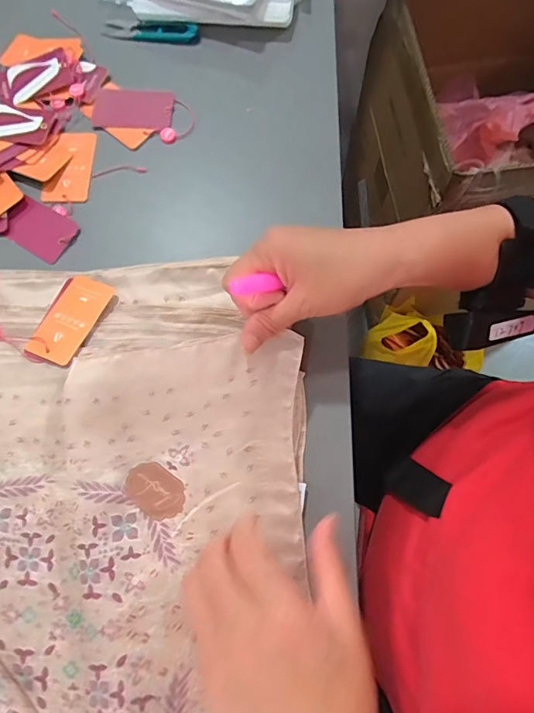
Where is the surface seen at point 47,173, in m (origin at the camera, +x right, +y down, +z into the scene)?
(-0.210, -0.175, 0.432)

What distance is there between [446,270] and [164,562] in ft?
0.932

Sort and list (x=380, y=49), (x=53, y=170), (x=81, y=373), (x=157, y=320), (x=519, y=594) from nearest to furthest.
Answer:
(x=519, y=594), (x=81, y=373), (x=157, y=320), (x=53, y=170), (x=380, y=49)

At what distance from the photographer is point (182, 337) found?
384 millimetres

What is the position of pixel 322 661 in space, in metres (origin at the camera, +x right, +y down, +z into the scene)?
(0.029, 0.157, 0.233)

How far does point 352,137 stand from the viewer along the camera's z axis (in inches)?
37.74

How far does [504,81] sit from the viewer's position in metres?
0.930

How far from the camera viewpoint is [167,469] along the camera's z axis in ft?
1.116

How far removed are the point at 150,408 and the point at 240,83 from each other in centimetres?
34.3

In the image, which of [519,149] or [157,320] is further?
[519,149]

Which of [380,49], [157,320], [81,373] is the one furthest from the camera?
[380,49]

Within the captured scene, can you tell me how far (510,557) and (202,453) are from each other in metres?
0.210

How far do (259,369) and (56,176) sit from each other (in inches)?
11.22

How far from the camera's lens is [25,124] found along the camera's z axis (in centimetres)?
44.2

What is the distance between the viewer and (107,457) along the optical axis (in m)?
0.338

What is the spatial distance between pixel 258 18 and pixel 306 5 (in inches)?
2.55

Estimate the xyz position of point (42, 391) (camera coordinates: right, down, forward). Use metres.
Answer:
(-0.185, 0.029, 0.374)

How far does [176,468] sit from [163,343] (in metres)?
0.106

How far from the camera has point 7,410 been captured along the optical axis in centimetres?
36.9

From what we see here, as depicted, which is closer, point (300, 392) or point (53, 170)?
point (300, 392)

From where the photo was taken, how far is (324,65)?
0.446 m

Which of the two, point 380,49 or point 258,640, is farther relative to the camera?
point 380,49

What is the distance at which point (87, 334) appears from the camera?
0.384m
